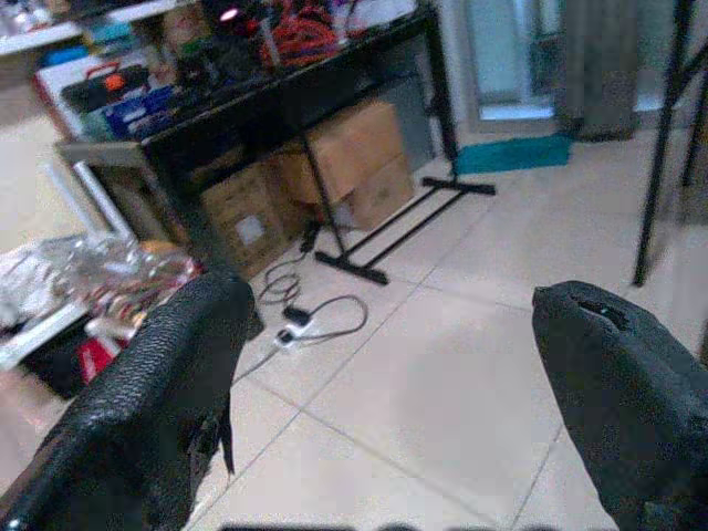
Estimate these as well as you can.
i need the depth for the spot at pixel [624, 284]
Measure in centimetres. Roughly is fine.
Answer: Roughly 117cm.
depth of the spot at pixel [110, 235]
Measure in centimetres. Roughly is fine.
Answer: Roughly 145cm.
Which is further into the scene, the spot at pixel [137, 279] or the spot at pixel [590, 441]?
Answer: The spot at pixel [137, 279].
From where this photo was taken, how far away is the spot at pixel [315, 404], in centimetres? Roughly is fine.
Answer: Roughly 113cm.
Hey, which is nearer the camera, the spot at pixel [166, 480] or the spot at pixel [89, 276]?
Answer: The spot at pixel [166, 480].
